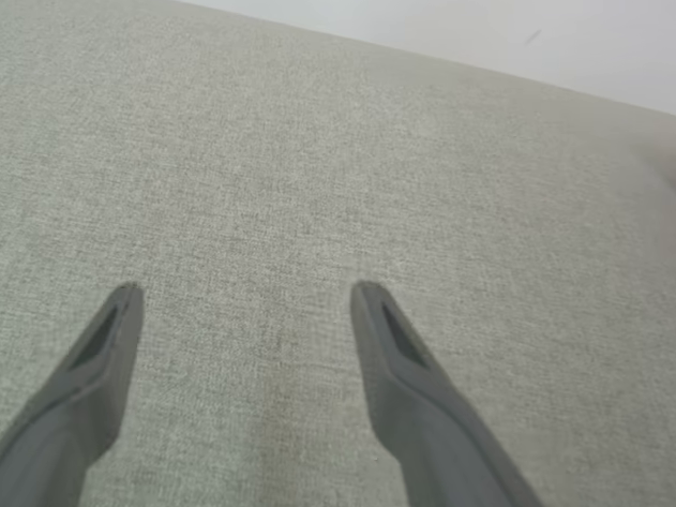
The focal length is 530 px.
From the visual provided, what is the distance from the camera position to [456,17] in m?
0.593

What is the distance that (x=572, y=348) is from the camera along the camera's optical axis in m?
0.203

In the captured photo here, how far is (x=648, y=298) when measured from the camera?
23.6cm

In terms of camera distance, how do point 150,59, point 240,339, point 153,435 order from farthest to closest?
1. point 150,59
2. point 240,339
3. point 153,435

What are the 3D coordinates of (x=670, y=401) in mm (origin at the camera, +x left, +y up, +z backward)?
(-116, -52, -200)

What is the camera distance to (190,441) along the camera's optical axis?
13.9 cm

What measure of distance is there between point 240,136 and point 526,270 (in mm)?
136

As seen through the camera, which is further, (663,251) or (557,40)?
(557,40)

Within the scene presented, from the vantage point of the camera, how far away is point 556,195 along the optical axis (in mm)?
276

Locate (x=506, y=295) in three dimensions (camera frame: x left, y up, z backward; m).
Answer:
(-0.063, -0.016, -0.213)

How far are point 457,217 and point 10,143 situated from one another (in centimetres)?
19.3

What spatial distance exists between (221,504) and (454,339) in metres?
0.099

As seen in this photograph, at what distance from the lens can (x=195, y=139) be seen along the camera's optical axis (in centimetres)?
23.0

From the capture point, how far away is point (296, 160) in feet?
0.783

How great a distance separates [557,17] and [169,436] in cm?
61.5

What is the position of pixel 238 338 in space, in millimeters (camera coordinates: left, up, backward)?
(32, -27, -165)

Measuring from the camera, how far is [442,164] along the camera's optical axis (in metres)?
0.269

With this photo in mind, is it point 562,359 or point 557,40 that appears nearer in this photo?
point 562,359

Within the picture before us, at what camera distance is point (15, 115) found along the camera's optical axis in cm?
21.4

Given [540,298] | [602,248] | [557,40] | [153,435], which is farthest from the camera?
[557,40]

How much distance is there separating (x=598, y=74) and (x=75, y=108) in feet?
1.947

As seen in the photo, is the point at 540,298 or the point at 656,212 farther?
the point at 656,212

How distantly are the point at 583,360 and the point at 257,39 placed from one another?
0.272 metres
